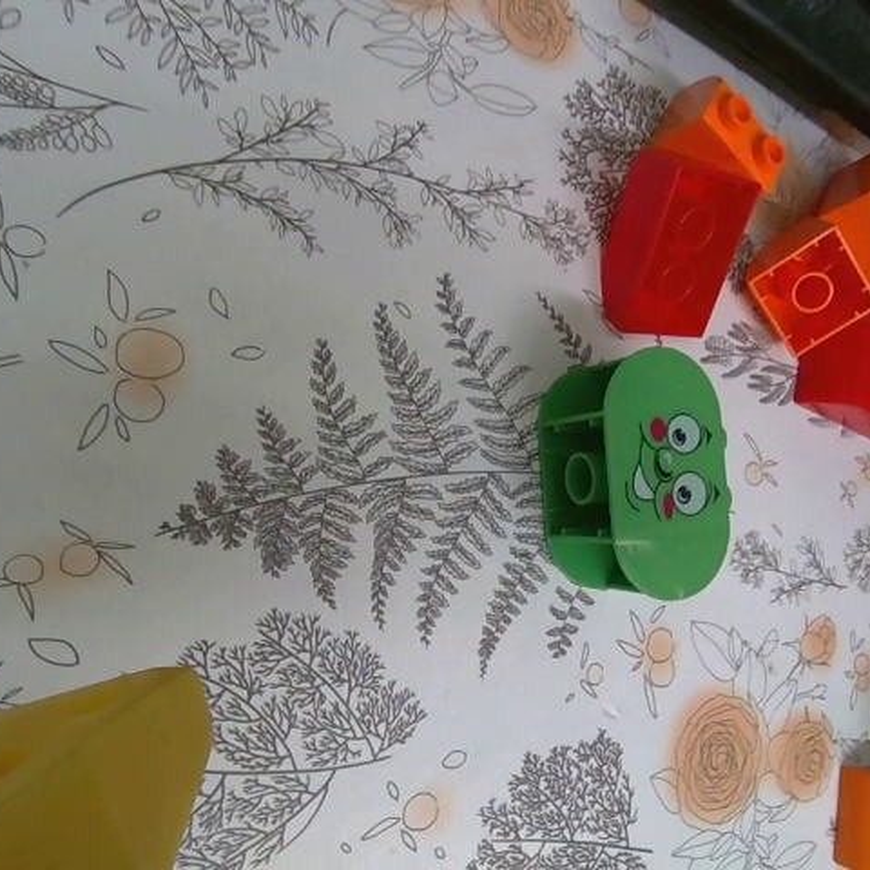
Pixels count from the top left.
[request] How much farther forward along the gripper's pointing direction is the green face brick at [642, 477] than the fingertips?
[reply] 80 mm.
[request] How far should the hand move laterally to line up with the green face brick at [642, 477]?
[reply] Right by 25 mm.
